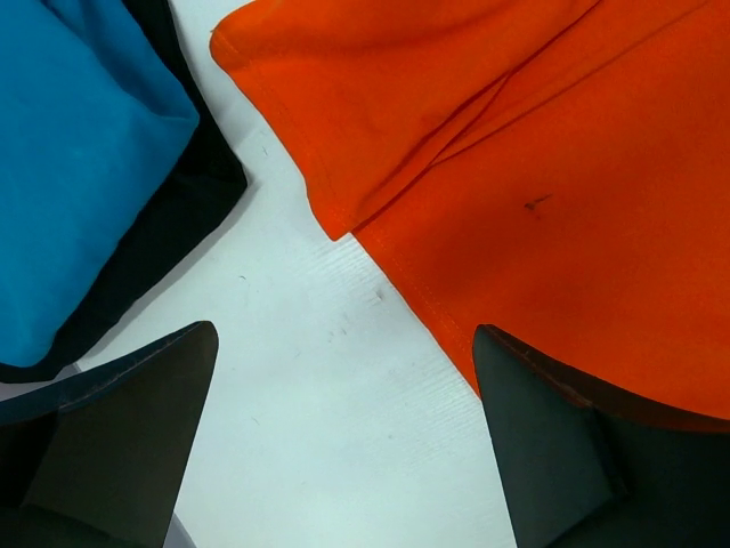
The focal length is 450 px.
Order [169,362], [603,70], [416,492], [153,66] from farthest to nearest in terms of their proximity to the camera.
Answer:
[416,492]
[153,66]
[603,70]
[169,362]

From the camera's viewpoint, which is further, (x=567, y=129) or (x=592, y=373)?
(x=592, y=373)

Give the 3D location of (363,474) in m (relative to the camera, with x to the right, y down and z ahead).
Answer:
(0.002, 0.141, 0.324)

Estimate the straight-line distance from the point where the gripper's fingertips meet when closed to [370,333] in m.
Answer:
0.152

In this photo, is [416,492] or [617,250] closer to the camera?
[617,250]

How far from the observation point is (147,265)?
300 mm

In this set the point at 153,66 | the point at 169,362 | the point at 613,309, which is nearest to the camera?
the point at 169,362

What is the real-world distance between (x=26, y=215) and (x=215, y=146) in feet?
0.384

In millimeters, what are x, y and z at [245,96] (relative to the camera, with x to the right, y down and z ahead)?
(-76, -123, 294)

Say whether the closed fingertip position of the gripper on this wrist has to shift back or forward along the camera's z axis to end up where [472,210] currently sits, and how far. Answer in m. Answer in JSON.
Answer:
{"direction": "forward", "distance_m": 0.111}

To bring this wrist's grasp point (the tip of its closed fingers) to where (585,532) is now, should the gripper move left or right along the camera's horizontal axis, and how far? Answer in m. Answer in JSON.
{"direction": "right", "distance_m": 0.045}

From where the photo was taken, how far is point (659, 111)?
0.730ft

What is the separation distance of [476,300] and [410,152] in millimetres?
97

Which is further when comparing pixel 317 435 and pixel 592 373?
pixel 317 435

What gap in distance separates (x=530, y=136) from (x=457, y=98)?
45 mm

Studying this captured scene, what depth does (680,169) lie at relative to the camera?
22.4 cm

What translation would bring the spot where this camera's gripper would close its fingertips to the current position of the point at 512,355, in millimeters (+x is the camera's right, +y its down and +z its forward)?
(44, 2, -37)

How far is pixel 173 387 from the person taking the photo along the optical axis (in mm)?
118

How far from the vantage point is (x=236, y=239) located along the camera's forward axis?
0.317 meters

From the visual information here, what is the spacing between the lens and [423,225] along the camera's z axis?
27.2 cm

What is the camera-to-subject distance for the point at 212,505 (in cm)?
37.6

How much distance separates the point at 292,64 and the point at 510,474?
25.2cm

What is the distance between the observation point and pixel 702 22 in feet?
0.690

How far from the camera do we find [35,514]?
69 millimetres

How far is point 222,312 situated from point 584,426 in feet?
0.961

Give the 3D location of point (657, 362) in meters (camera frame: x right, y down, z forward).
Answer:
(0.166, 0.045, 0.247)

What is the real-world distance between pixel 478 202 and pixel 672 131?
0.101m
